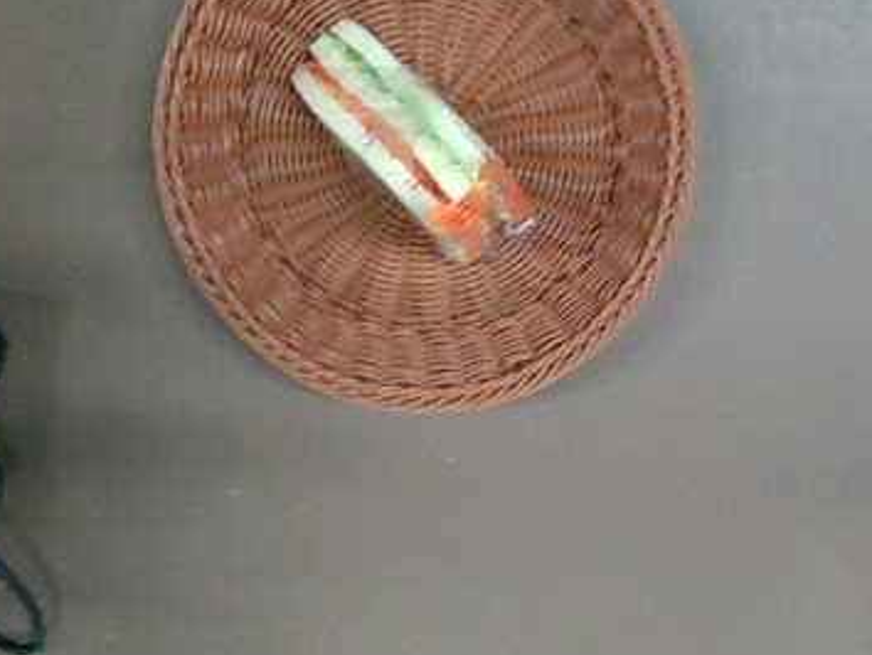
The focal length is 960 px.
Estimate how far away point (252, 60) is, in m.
0.539
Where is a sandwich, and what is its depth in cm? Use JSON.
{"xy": [415, 144], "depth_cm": 46.1}
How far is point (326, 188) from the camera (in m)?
0.561
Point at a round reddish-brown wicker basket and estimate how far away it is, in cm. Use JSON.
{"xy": [286, 267], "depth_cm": 56.9}
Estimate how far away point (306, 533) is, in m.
0.625
